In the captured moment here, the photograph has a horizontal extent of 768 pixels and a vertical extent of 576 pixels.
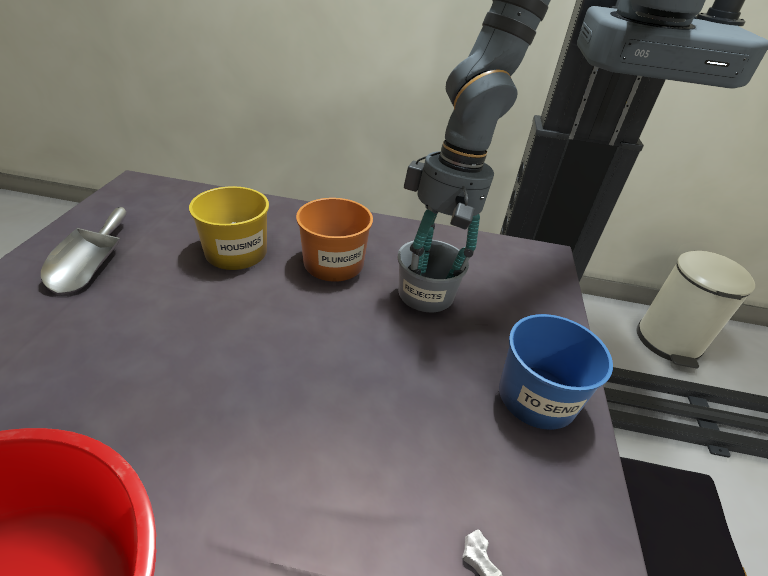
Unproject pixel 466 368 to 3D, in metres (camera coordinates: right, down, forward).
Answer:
(0.123, 0.120, 0.689)

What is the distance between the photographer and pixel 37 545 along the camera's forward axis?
45.9cm

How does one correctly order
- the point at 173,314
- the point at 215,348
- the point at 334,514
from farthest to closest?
the point at 173,314 > the point at 215,348 > the point at 334,514

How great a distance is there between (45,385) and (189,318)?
0.197m

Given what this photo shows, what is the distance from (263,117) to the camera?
184.8 cm

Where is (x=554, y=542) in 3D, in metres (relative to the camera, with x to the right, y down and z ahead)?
(0.187, 0.279, 0.508)

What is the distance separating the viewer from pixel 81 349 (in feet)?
2.143

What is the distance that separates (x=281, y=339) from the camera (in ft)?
2.300

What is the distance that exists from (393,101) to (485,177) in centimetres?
121.7

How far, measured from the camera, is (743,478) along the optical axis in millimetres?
1436

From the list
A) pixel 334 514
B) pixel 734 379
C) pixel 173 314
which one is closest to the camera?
pixel 334 514

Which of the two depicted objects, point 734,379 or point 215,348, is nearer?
point 215,348

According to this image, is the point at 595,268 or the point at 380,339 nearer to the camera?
the point at 380,339

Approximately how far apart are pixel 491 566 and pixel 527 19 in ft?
1.981

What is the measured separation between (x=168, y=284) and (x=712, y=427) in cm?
173.0

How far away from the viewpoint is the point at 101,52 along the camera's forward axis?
1802 mm

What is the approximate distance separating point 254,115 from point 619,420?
1739 millimetres

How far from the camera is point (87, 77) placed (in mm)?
1877

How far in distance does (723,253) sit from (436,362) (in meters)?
1.747

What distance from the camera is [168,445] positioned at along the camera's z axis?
1.819 feet

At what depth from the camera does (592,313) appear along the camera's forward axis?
1.981 metres

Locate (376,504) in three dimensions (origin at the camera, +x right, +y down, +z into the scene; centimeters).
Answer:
(-0.8, 24.3, 52.1)

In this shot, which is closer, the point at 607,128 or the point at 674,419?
the point at 607,128
